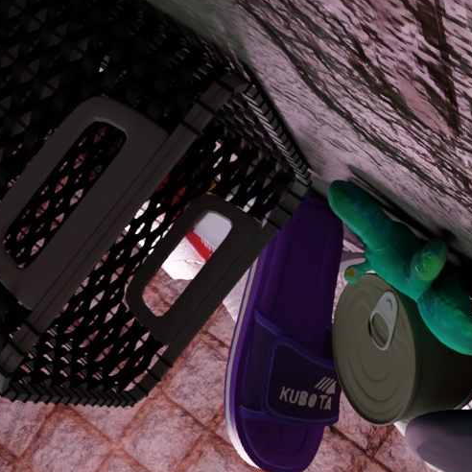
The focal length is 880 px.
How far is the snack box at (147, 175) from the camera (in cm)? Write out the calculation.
Endpoints: (223, 88), (74, 277)
Actual size ≈ 24.8 cm
Size in the image = √((223 − 74)² + (277 − 88)²) = 241 px
Depth = focal length × actual size / size in the image = 880 × 24.8 / 241 = 90.6 cm
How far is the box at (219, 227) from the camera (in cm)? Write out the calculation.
Endpoints: (193, 247), (311, 169)
Actual size ≈ 15.0 cm
Size in the image = √((311 − 193)² + (247 − 169)²) = 141 px
Depth = focal length × actual size / size in the image = 880 × 15.0 / 141 = 93.6 cm
